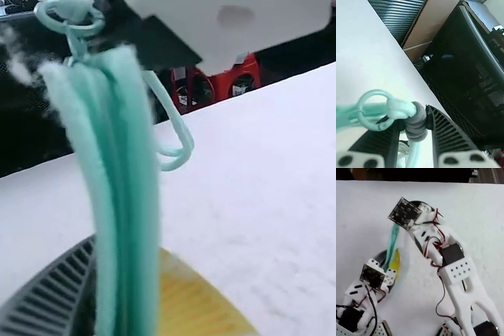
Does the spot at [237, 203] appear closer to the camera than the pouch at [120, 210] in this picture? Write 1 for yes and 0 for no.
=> 0
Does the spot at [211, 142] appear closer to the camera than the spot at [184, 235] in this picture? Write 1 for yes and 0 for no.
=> 0
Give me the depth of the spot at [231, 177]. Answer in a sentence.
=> In this image, the depth of the spot at [231, 177] is roughly 16.8 in.
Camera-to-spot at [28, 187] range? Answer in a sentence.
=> The spot at [28, 187] appears at a camera distance of 17.7 in.
